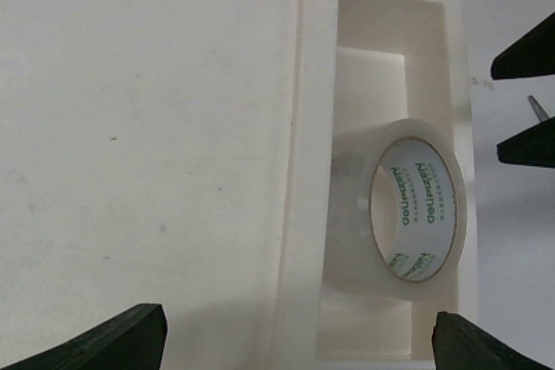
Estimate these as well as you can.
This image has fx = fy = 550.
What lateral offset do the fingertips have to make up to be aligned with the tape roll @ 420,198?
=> Maybe 6.8 cm to the right.
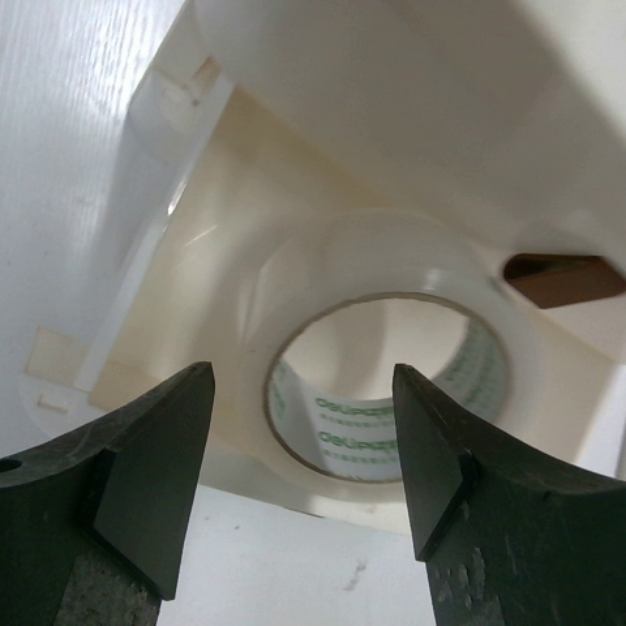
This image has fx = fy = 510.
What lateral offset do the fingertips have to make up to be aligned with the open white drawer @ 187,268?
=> Maybe 7.3 cm to the left.
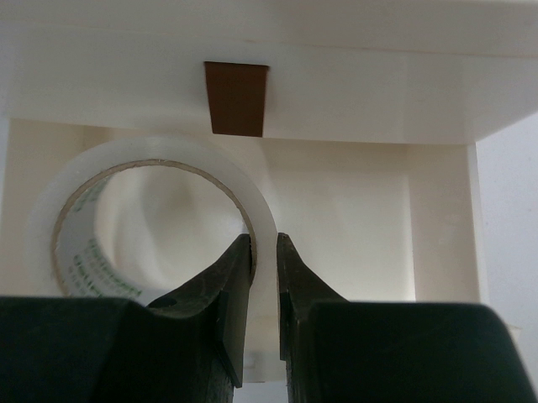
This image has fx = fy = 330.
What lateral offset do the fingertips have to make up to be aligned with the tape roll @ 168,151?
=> Maybe 3.3 cm to the left.
